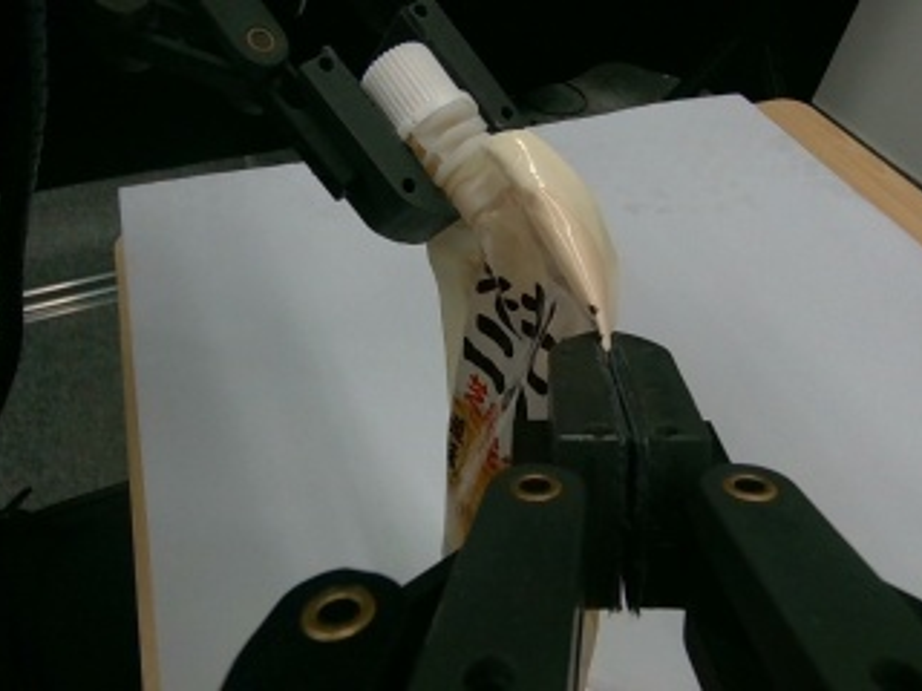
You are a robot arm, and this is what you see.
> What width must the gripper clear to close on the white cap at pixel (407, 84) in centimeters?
1.5 centimetres
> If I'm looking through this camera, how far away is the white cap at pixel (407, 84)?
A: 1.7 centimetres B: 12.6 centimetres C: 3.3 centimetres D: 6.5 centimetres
B: 12.6 centimetres
